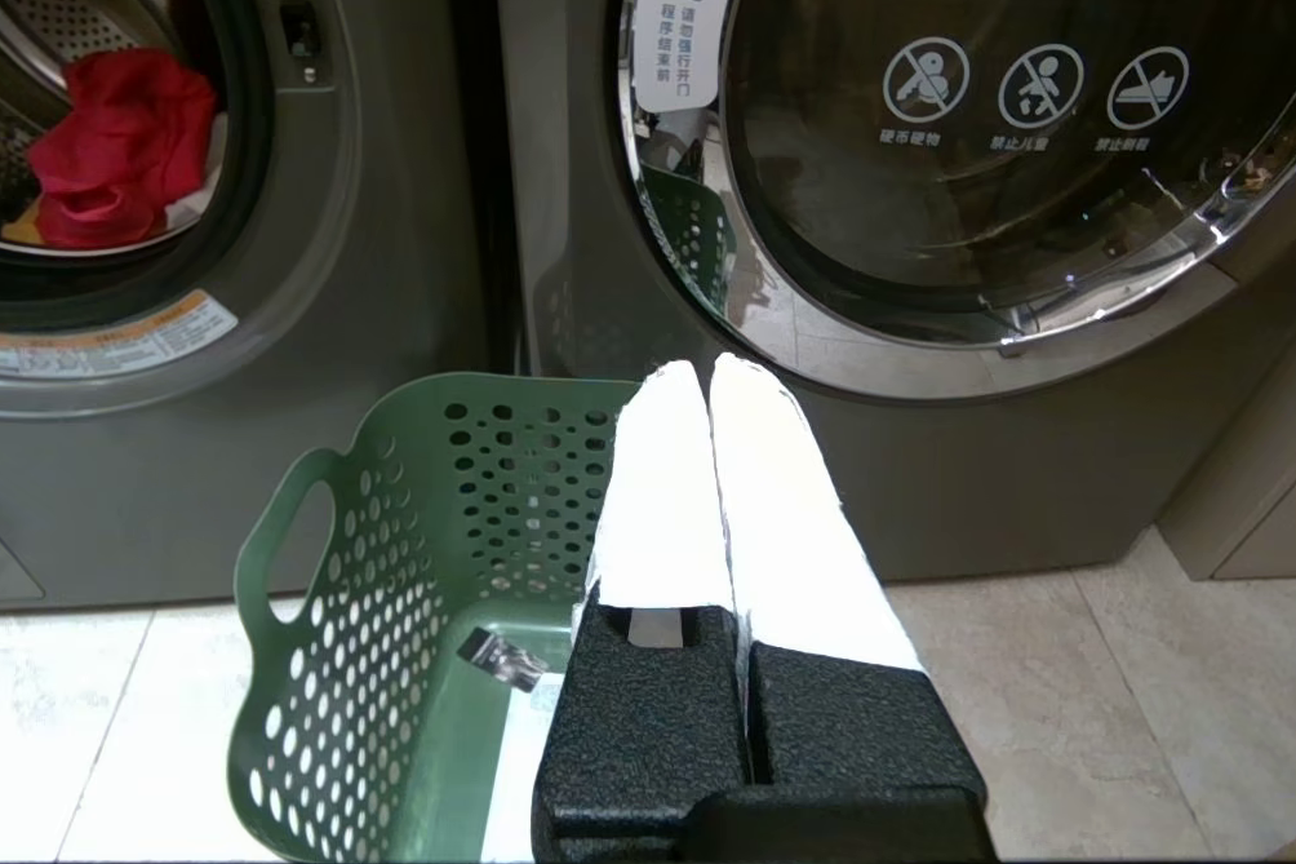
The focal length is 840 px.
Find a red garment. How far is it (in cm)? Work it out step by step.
Pixel: (114, 159)
Edge pixels: (121, 51), (121, 243)
Apparent size = 243 - 51 = 192 px
Real size ≈ 16.7 cm
Distance = focal length × real size / apparent size = 840 × 16.7 / 192 = 73.1 cm
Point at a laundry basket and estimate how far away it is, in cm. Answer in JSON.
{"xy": [464, 484], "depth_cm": 76.5}
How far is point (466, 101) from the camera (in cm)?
58.4
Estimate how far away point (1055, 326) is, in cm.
65.2
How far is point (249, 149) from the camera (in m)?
0.581
